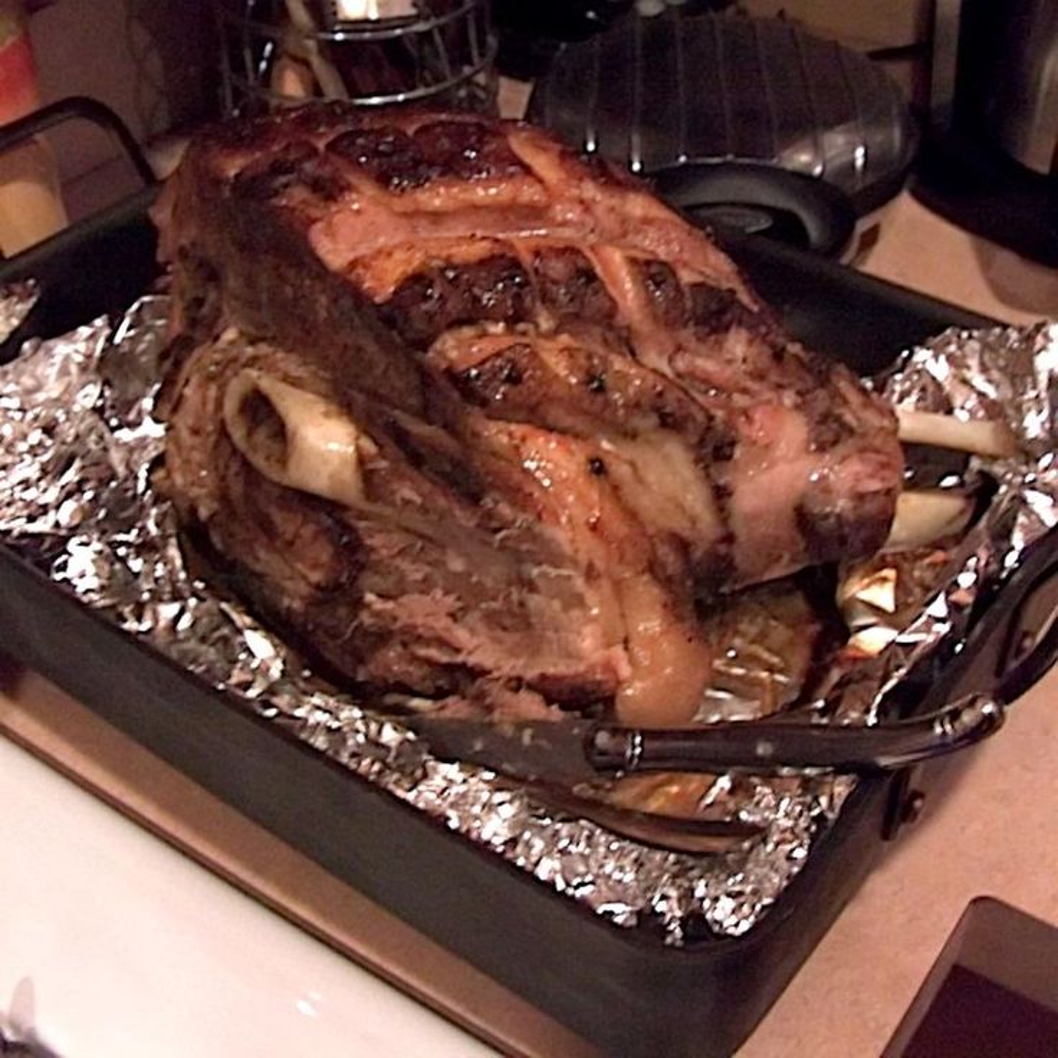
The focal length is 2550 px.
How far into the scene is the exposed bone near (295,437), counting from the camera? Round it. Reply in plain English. Close to 37 inches.
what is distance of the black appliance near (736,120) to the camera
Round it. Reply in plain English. I'd say 48 inches.
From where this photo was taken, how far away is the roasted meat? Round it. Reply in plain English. The camera is 35 inches from the roasted meat.
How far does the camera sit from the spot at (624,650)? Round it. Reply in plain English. 36 inches from the camera.
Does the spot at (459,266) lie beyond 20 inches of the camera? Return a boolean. True
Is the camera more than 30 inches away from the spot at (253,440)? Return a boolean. True
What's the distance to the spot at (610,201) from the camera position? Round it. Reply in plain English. Its depth is about 38 inches.
